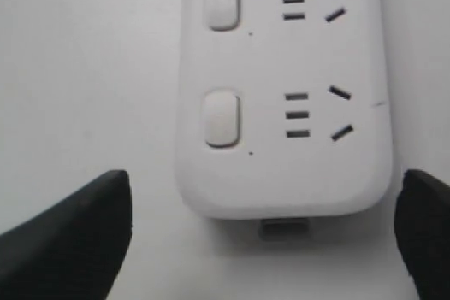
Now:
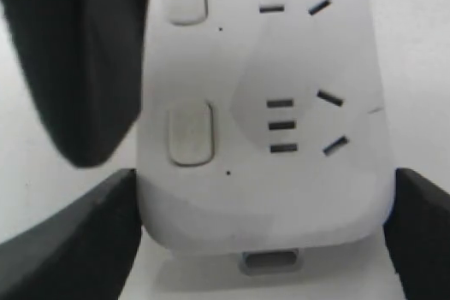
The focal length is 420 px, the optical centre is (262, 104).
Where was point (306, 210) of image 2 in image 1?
[313, 184]
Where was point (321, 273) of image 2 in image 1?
[330, 241]
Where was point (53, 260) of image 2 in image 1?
on the gripper
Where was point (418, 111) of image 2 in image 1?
[419, 100]
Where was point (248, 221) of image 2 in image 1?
[264, 193]
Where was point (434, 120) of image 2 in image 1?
[433, 107]
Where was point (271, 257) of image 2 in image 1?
[286, 227]
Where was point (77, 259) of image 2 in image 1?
on the gripper
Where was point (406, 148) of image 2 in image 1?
[408, 133]
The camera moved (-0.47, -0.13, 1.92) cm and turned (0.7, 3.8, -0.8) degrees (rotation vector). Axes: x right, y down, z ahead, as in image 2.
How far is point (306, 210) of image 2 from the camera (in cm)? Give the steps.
Same point in image 1: (313, 184)
Lens distortion: small
Without the rotation = (313, 184) rotated by (-0.7, -3.8, 0.8) degrees = (284, 189)
Parallax in x = 284 - 306 = -22 px
Pixels from centre = 284 - 262 = 22 px
Depth = (focal length * move right - pixels from centre * move ahead) / parallax = (420 * (-0.47) - 22 * 1.92) / (-22) = (-197.4 - 42.24) / (-22) = -239.64 / (-22) = 10.9 cm
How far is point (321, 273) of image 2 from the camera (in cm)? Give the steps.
Same point in image 1: (330, 241)
Lens distortion: small
Without the rotation = (330, 241) rotated by (-0.7, -3.8, 0.8) degrees = (300, 246)
Parallax in y = 246 - 273 = -27 px
Pixels from centre = 246 - 104 = 142 px
Depth = (focal length * move down - pixels from centre * move ahead) / parallax = (420 * (-0.13) - 142 * 1.92) / (-27) = (-54.6 - 272.64) / (-27) = -327.24 / (-27) = 12.1 cm
